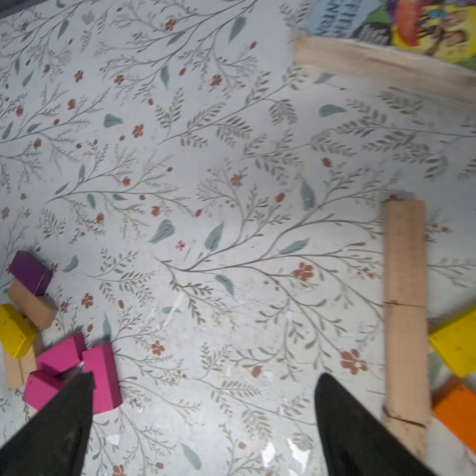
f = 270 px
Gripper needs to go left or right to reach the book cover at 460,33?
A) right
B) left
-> A
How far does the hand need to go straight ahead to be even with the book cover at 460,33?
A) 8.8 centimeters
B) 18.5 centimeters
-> B
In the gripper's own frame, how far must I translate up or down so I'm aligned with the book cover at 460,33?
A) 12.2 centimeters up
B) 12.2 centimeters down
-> A
